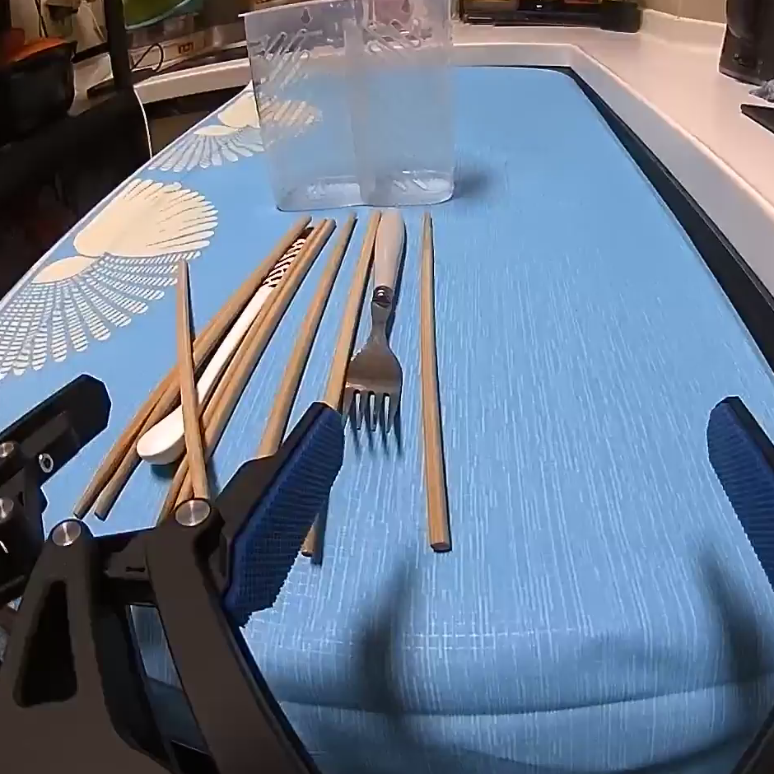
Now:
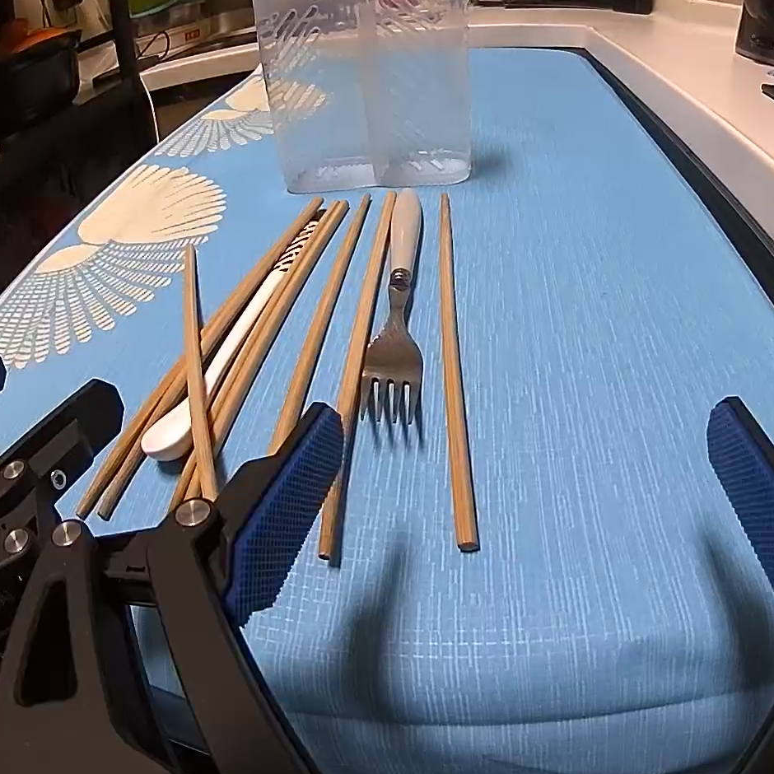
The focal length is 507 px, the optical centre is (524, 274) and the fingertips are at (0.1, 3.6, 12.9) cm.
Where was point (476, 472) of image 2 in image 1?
[450, 478]
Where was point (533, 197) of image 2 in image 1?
[512, 216]
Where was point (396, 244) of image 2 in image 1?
[379, 262]
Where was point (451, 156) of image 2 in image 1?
[435, 176]
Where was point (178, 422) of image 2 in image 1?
[171, 428]
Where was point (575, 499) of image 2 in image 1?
[542, 504]
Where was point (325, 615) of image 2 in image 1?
[308, 607]
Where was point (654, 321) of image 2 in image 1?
[623, 337]
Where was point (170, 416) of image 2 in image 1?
[163, 422]
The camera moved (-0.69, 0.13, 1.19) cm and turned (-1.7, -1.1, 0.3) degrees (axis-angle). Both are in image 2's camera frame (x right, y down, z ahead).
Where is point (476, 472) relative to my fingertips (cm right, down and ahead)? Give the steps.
Match in image 1: (450, 478)
Lens distortion: too large to triangulate
Depth: about 16.5 cm
Right of the camera: about -1.7 cm
Down from the camera: about 6.8 cm
Offset = (right, down, depth) - fingertips = (-1.7, 6.8, 16.5) - (0.1, 3.6, 12.9) = (-1.8, 3.2, 3.6) cm
If I closed now, would that point be between the fingertips? no
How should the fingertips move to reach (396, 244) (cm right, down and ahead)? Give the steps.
Match in image 1: (379, 262)
Lens distortion: small
With the camera's turn undone = (379, 262) rotated by (1.7, 1.1, -0.3) degrees = (389, 248)
Parallax in x = 389 - 396 = -7 px, too small to triangulate
Depth: about 26.8 cm
Right of the camera: about -6.9 cm
Down from the camera: about -1.7 cm
Offset = (right, down, depth) - fingertips = (-6.9, -1.7, 26.8) - (0.1, 3.6, 12.9) = (-7.0, -5.3, 13.9) cm
If I closed now, would that point be between the fingertips? no
